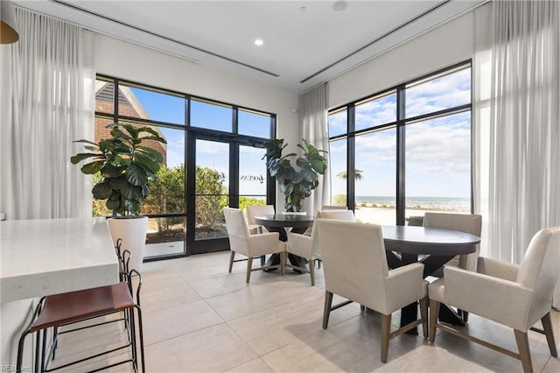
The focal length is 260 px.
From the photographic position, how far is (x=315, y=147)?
5832 millimetres

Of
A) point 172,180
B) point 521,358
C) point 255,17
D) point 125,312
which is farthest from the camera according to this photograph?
point 172,180

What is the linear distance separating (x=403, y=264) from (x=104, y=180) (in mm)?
3783

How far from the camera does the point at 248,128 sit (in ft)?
18.9

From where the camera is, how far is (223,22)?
12.2 feet

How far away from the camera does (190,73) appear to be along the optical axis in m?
4.86

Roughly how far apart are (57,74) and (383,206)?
5.55m

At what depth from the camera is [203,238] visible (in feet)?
16.8

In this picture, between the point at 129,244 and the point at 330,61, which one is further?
the point at 330,61

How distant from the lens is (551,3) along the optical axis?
2.78 m

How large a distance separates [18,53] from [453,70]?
596 cm

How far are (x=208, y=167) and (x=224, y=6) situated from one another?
2775mm

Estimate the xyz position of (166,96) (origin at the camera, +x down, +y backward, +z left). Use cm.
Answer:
(-165, -475, 208)

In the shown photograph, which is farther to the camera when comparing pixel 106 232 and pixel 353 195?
pixel 353 195

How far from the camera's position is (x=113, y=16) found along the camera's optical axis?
360 centimetres

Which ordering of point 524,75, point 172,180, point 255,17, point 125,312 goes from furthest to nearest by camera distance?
point 172,180 > point 255,17 > point 524,75 > point 125,312

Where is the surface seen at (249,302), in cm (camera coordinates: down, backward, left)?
(126, -281, 33)

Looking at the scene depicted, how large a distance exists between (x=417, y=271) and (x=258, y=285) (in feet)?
6.47

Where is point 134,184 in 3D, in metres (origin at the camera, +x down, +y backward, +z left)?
(-0.03, -3.44, 1.94)

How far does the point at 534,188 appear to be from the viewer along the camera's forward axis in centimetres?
284

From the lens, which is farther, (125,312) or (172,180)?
(172,180)

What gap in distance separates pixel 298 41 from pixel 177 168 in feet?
10.0

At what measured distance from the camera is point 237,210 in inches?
137
